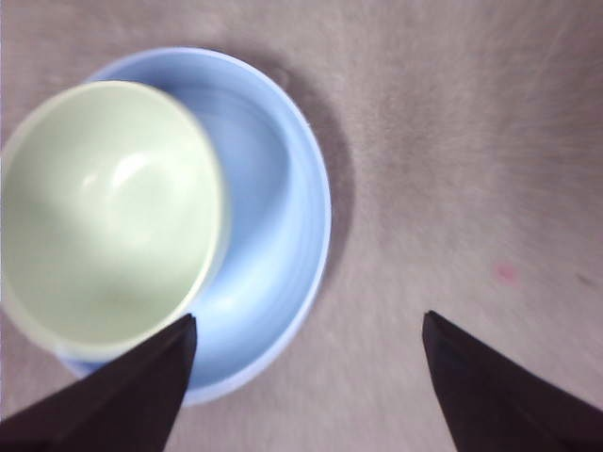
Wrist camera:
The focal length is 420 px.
* **camera range to pixel <448, 252> (centimeters):** 23.4
* **pixel <498, 284> / pixel <504, 327> distance (centimeters):** 2.2
* **pixel <559, 269> depth (from camera) (centimeters):** 22.1
* **nearer of pixel <498, 284> and pixel <282, 27>:** pixel <498, 284>
* **depth at pixel <504, 327> (centimeters):** 22.4
* **lens-to-pixel <486, 315> distance (centimeters):** 22.6
* **camera depth of pixel <474, 217> (centimeters):** 23.4
